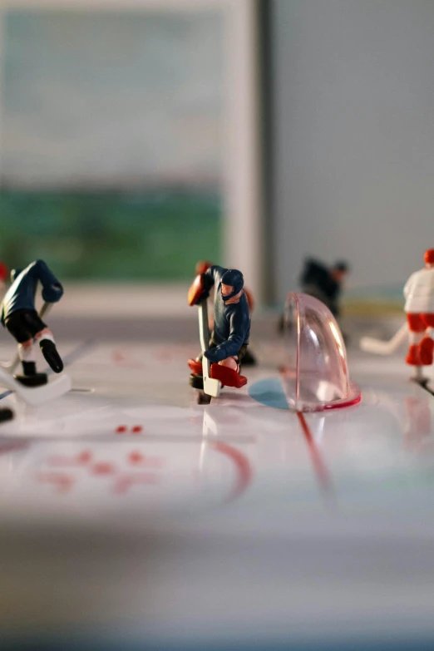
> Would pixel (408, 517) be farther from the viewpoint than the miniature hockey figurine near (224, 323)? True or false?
False.
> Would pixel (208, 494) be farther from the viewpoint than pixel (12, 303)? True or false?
False.
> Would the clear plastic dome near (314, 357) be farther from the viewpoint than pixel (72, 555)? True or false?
True.
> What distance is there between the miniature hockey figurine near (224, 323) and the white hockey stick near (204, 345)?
0.7 inches.
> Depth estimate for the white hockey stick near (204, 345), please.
13.5 inches.
